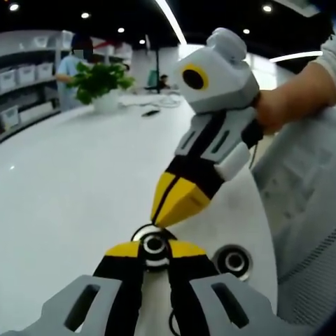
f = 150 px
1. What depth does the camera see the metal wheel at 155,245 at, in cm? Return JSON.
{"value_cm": 11.9}
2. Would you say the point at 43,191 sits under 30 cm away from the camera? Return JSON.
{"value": true}
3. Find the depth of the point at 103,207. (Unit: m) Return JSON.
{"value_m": 0.174}
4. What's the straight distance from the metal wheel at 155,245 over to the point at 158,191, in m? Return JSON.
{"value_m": 0.049}
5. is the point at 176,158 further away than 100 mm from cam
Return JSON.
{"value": true}
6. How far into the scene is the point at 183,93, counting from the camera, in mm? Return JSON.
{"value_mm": 147}
